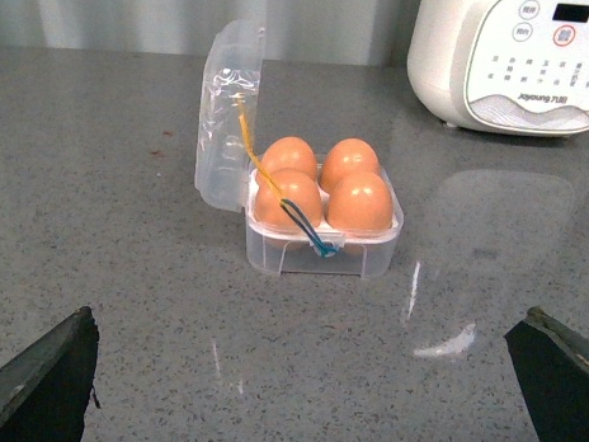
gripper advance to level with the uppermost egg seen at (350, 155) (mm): 248
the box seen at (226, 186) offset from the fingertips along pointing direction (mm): 196
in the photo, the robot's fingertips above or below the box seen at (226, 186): below
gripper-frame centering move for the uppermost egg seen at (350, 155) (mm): 56 right and 68 down
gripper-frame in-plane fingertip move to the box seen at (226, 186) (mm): 27 left and 65 down
